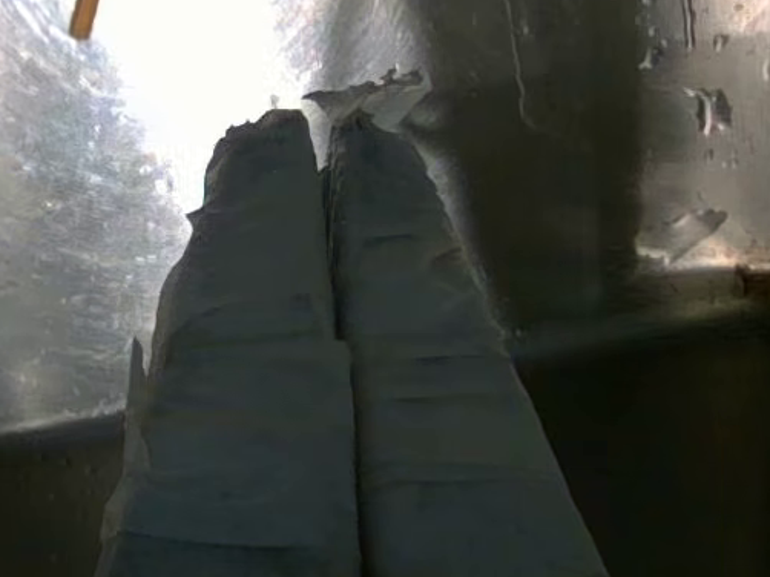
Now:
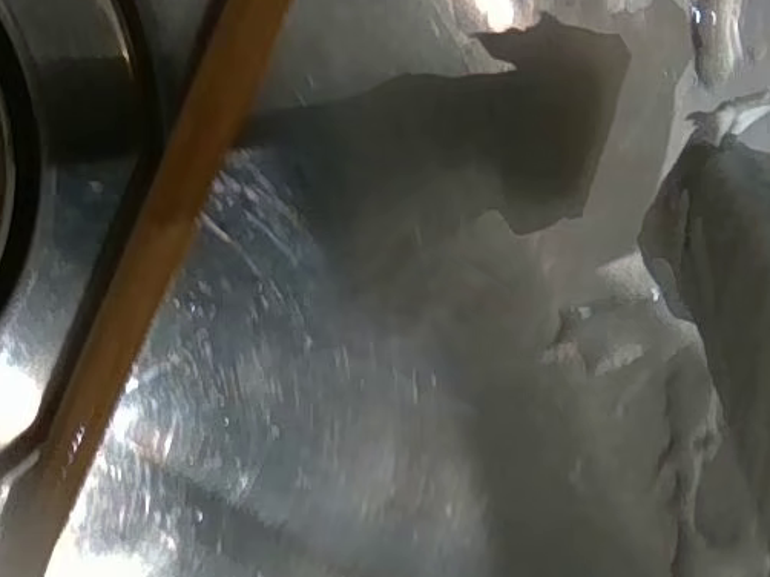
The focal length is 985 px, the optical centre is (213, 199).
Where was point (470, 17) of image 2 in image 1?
out of view
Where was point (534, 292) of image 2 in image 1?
out of view
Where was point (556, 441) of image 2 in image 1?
out of view
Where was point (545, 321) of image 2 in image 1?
out of view
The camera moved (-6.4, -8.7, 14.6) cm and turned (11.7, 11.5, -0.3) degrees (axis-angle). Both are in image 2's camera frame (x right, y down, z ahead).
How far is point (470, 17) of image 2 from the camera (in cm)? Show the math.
Same point in image 1: out of view, so can't triangulate
Depth: about 14.4 cm
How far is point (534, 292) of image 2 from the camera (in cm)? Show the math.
Same point in image 1: out of view, so can't triangulate
Depth: about 15.8 cm
